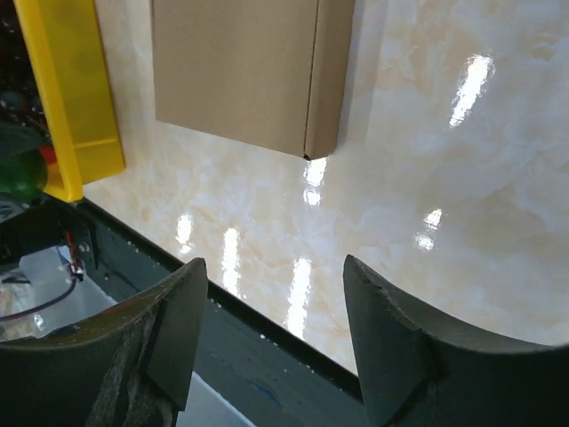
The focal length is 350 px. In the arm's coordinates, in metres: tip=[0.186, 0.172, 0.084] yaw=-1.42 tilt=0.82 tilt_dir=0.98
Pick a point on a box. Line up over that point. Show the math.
Box: at (250, 71)
Where the gripper would land: (356, 216)
Gap right in the picture: about -0.052 m
Gap up in the picture: about 0.078 m
Picture right, in the arm's axes = (cos(yaw), sin(yaw)) = (cos(-1.42), sin(-1.42)) = (0.150, -0.989)
Picture up, in the arm's axes = (-sin(yaw), cos(yaw)) = (0.989, 0.150)
Move = gap right * picture right + gap up * picture up = -0.052 * (0.150, -0.989) + 0.078 * (0.989, 0.150) = (0.069, 0.063) m
New position = tip + move = (0.186, 0.172) + (0.069, 0.063) = (0.255, 0.235) m
Distance to move = sqrt(0.069^2 + 0.063^2) = 0.093 m
Lined up before the move (within 0.02 m)? 0.093 >= 0.02, so no
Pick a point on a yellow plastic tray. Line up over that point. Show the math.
Yellow plastic tray: at (60, 28)
Where the gripper would land: (356, 216)
Gap right in the picture: about -0.242 m
Gap up in the picture: about 0.113 m
Picture right, in the arm's axes = (cos(yaw), sin(yaw)) = (cos(-1.42), sin(-1.42)) = (0.150, -0.989)
Picture up, in the arm's axes = (-sin(yaw), cos(yaw)) = (0.989, 0.150)
Move = gap right * picture right + gap up * picture up = -0.242 * (0.150, -0.989) + 0.113 * (0.989, 0.150) = (0.075, 0.256) m
New position = tip + move = (0.186, 0.172) + (0.075, 0.256) = (0.261, 0.428) m
Distance to move = sqrt(0.075^2 + 0.256^2) = 0.267 m
Lined up before the move (within 0.02 m)? 0.267 >= 0.02, so no
